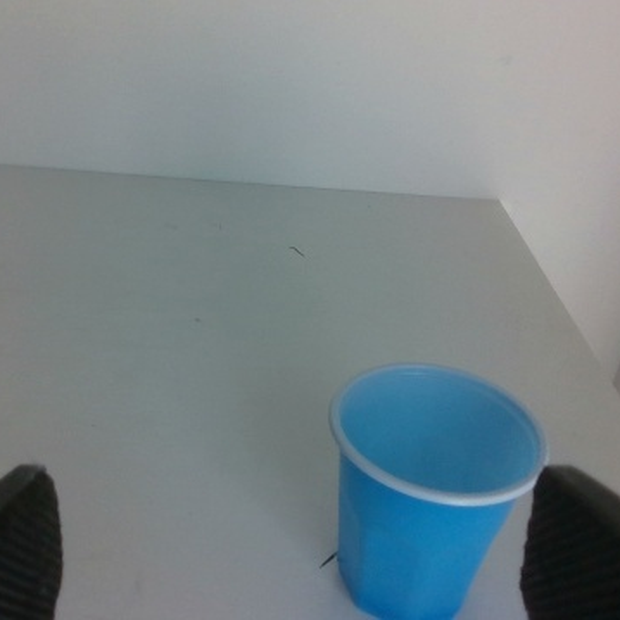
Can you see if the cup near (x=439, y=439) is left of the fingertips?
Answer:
No.
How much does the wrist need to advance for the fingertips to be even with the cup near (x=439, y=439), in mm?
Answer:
Around 164 mm.
